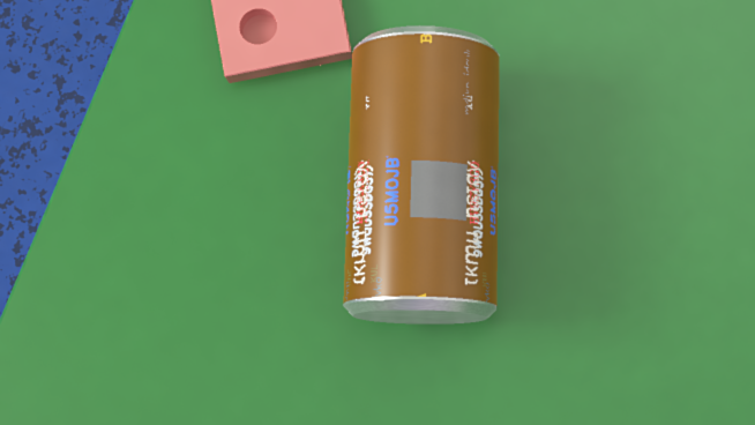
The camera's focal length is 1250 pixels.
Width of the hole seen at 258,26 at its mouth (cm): 1.8
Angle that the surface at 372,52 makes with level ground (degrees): 42
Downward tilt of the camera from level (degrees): 78
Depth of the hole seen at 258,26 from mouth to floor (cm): 0.9
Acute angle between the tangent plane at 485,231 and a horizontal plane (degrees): 58
